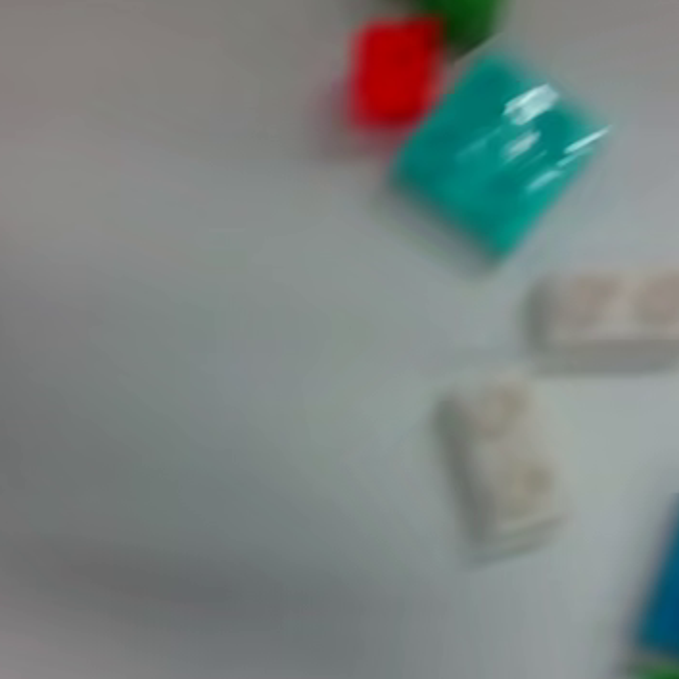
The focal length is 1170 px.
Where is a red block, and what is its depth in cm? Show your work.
Location: (394, 85)
Opposite edges: (392, 124), (397, 21)
Size in pixels = sqrt((397 - 392)**2 + (124 - 21)**2) = 103 px
Actual size ~ 2.1 cm
Depth = focal length * actual size / size in pixels = 1170 * 2.1 / 103 = 23.9 cm
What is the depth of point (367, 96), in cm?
24.3
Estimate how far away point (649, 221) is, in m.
0.249
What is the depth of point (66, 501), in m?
0.237
